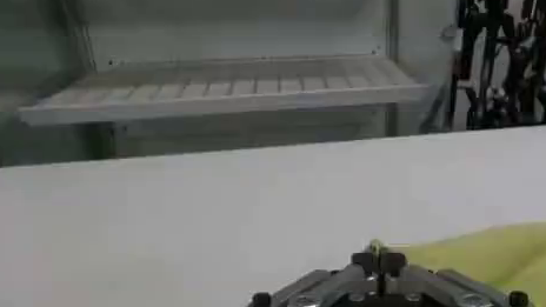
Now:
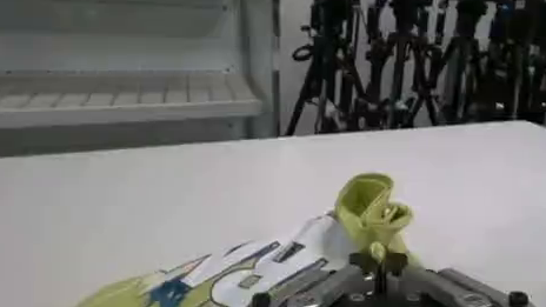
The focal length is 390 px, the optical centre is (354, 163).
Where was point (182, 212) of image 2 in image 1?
[476, 220]
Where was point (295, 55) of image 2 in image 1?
[444, 35]
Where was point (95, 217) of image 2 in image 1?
[381, 222]
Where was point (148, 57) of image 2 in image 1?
[298, 41]
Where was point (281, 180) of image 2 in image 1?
out of view
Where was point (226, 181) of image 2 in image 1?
[494, 182]
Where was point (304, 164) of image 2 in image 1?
out of view
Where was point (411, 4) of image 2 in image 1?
out of view
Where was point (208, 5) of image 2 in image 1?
out of view
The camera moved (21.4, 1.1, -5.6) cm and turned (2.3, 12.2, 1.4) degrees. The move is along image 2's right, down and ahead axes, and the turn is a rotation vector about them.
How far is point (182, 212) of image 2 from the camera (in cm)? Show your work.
Match in image 1: (476, 220)
Lens distortion: small
Without the rotation = (476, 220) rotated by (-2.3, -12.2, -1.4) degrees = (391, 231)
Disparity in x = 391 - 182 = 209 px
Pixels from centre = 391 - 354 = 37 px
Depth = (focal length × move right - pixels from centre × move ahead) / disparity = (390 × 21.4 - 37 × (-5.6)) / 209 = (8346 - (-207.2)) / 209 = 8553.2 / 209 = 40.9 cm
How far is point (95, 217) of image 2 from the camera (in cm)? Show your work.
Match in image 1: (381, 222)
Lens distortion: small
Without the rotation = (381, 222) rotated by (-2.3, -12.2, -1.4) degrees = (299, 239)
Disparity in x = 299 - 95 = 204 px
Pixels from centre = 299 - 354 = -55 px
Depth = (focal length × move right - pixels from centre × move ahead) / disparity = (390 × 21.4 - (-55) × (-5.6)) / 204 = (8346 - 308) / 204 = 8038 / 204 = 39.4 cm
